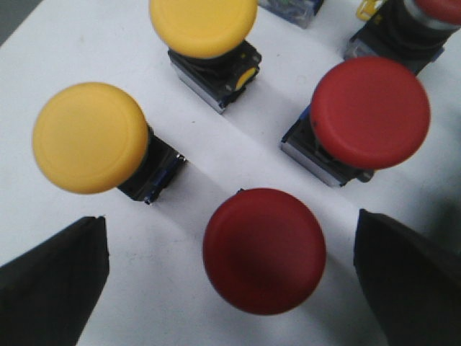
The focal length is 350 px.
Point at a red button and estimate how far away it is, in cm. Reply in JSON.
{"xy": [264, 252], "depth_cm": 10.8}
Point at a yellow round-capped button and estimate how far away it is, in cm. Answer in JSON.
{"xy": [91, 135], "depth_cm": 11.5}
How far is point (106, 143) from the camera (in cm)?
11.4
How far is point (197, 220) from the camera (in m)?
0.184
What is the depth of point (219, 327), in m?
0.175
